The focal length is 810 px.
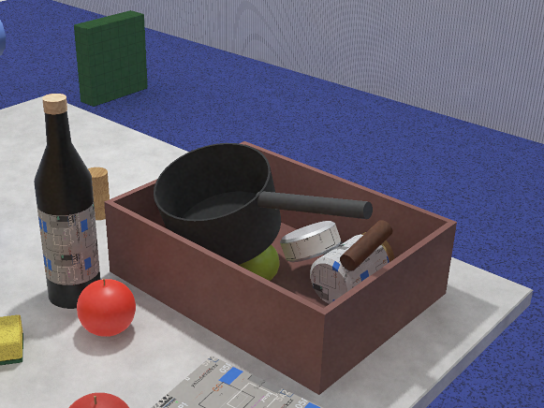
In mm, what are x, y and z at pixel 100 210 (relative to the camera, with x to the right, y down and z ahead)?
(-286, 10, 1349)

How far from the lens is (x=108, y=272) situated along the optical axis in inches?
47.92

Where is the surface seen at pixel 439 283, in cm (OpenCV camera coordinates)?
(23.8, 11.2, 116.5)

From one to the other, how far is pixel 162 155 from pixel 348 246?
56.5 centimetres

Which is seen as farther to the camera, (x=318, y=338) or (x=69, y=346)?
(x=69, y=346)

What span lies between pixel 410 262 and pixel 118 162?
70.2 cm

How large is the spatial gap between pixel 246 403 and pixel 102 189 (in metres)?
0.539

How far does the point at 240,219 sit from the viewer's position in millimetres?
1095

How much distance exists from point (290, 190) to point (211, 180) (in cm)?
14.6

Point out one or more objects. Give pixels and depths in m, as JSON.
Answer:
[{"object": "bottle", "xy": [65, 211], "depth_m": 1.060}, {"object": "can", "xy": [310, 241], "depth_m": 1.147}, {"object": "cylinder", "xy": [365, 245], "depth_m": 1.111}, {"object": "pot", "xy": [228, 189], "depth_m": 1.261}]

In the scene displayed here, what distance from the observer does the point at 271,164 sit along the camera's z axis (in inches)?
52.36

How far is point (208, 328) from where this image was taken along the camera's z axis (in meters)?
1.100

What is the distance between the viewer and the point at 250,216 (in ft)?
3.620

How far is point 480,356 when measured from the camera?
2380 mm

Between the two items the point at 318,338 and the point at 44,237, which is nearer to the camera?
the point at 318,338

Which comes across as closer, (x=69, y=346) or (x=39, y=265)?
(x=69, y=346)

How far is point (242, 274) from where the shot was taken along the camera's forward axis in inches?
39.82

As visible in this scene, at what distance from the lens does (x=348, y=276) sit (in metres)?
1.111
